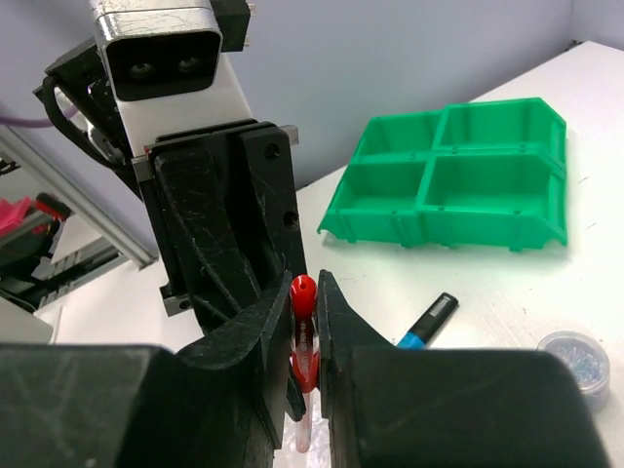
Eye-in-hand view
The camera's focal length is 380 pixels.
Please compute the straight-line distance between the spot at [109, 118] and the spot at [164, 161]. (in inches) 3.3
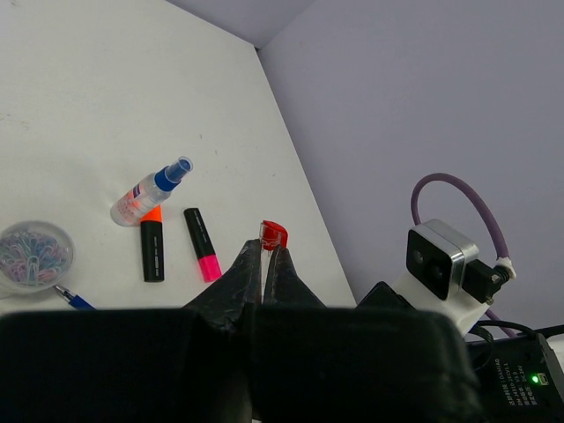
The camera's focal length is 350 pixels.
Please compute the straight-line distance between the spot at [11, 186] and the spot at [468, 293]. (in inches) 16.0
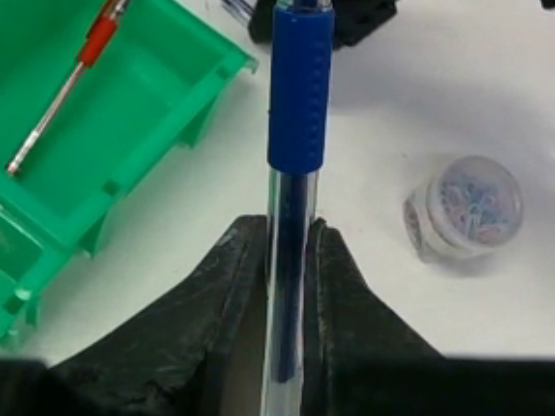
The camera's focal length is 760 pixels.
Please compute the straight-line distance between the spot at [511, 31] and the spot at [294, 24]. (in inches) 19.5
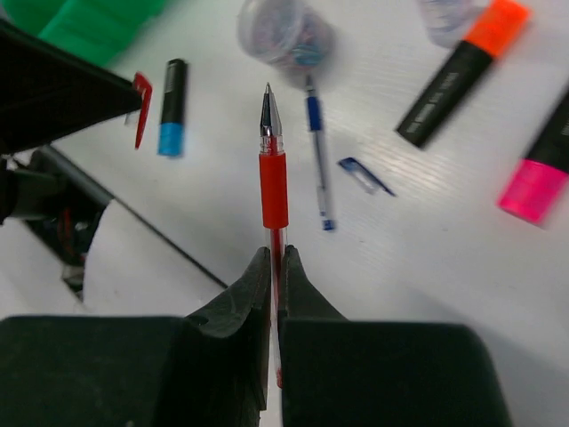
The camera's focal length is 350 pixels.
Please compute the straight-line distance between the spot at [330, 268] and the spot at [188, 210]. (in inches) 6.5
